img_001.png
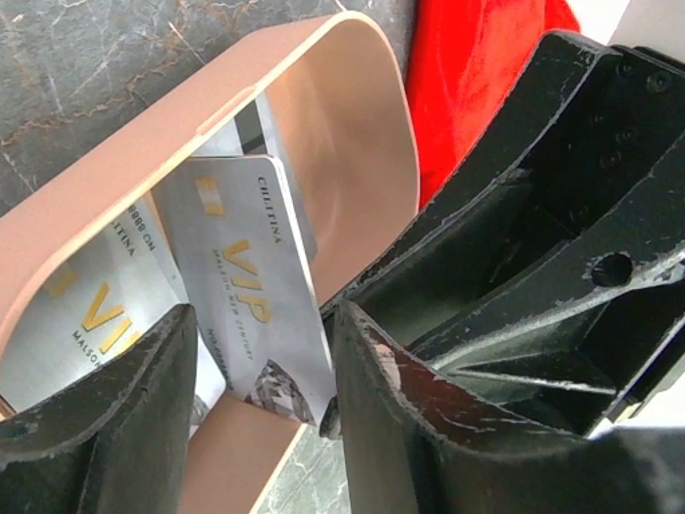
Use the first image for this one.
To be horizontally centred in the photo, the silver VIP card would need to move right.
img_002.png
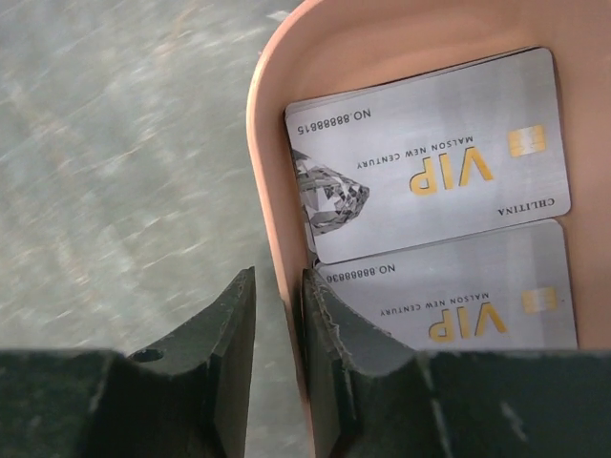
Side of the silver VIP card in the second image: right.
